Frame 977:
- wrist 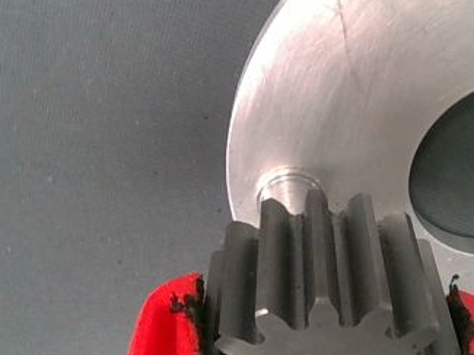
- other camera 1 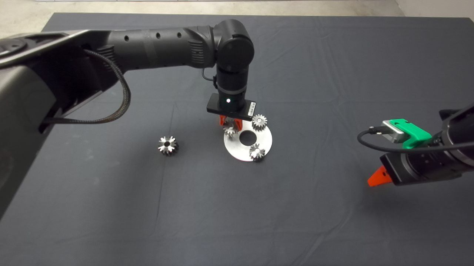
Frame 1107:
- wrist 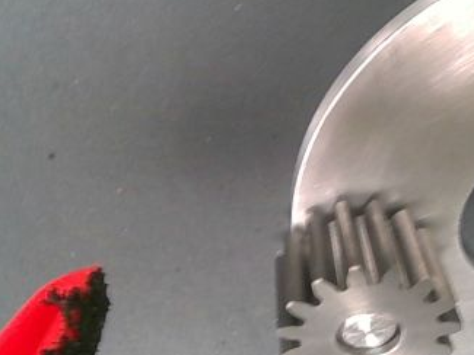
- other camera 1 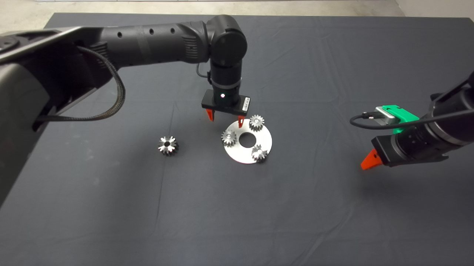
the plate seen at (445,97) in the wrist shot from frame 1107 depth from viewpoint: 5 inches.
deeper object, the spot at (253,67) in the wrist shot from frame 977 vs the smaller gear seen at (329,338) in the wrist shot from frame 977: The spot at (253,67) in the wrist shot from frame 977.
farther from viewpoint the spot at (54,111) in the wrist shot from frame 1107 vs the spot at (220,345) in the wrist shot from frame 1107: The spot at (220,345) in the wrist shot from frame 1107.
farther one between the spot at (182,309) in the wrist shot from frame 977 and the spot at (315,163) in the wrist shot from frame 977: The spot at (315,163) in the wrist shot from frame 977.
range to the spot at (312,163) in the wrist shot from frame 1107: 6 inches.
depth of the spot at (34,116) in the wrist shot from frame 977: 5 inches.
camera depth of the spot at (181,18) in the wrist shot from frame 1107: 5 inches.
